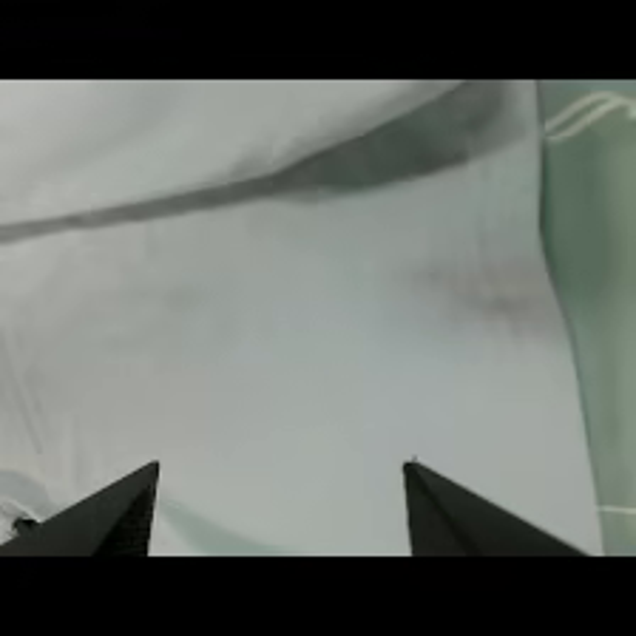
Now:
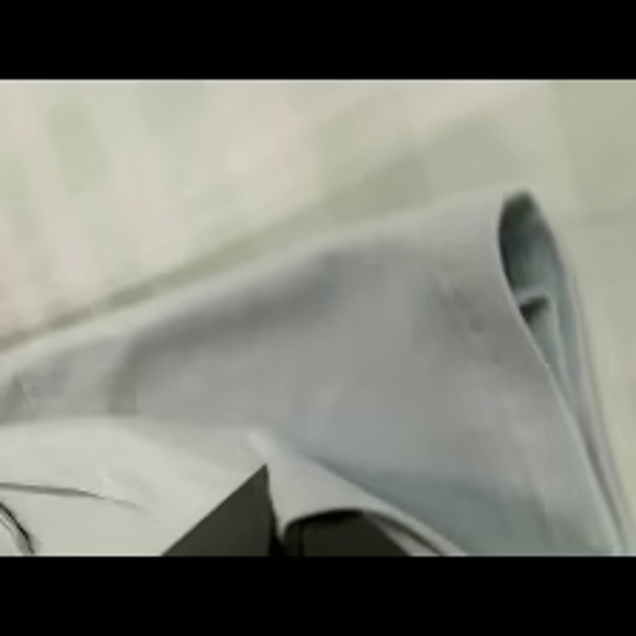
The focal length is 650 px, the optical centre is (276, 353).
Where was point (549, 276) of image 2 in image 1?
out of view
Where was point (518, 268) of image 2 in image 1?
out of view
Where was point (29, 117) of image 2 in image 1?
out of view
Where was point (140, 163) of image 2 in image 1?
out of view
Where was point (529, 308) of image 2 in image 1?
out of view
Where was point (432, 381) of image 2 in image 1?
out of view
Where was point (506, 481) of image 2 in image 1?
out of view
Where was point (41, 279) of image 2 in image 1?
out of view
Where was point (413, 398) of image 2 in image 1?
out of view
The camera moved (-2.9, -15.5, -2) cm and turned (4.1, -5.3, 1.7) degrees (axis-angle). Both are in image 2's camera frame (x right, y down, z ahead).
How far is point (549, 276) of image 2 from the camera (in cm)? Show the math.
Match in image 1: out of view, so can't triangulate
Estimated depth ≈ 17.6 cm
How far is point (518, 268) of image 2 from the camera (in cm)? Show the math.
Match in image 1: out of view, so can't triangulate
Estimated depth ≈ 18.2 cm
